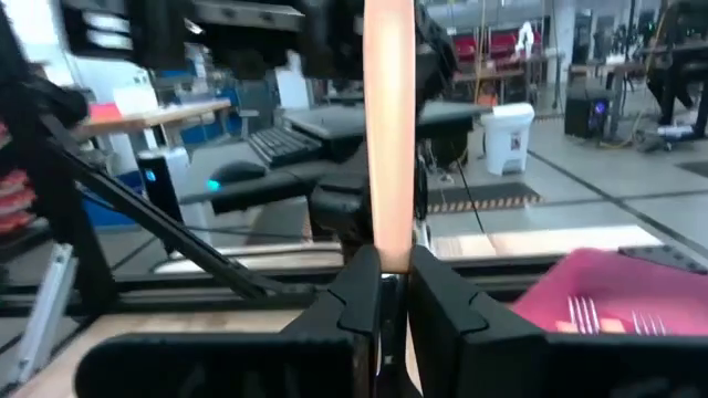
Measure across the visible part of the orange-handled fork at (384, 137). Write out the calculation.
Actual size: about 1.2 cm
Opposite edges: (366, 137), (414, 137)
Size in the image = 414 - 366 = 48 px
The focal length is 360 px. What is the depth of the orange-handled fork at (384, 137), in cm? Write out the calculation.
Depth = focal length * actual size / size in the image = 360 * 1.2 / 48 = 9.0 cm
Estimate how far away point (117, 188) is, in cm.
42.3
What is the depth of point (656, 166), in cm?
320.7
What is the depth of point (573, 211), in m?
2.58
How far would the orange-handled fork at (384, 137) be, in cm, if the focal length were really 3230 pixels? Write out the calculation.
Depth = focal length * actual size / size in the image = 3230 * 1.2 / 48 = 80.8 cm
